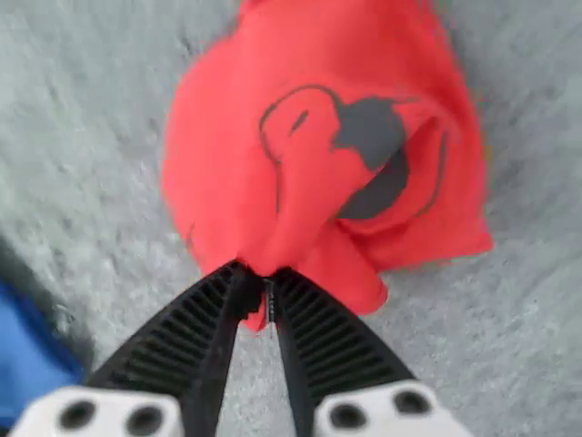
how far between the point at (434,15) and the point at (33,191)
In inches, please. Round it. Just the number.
10
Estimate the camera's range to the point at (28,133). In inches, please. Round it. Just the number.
9
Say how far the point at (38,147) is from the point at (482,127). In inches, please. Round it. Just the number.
10
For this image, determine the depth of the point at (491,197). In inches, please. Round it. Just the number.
9
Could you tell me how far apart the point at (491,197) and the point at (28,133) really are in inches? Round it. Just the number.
10
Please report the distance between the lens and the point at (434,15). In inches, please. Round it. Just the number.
8
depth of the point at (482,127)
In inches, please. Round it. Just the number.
9
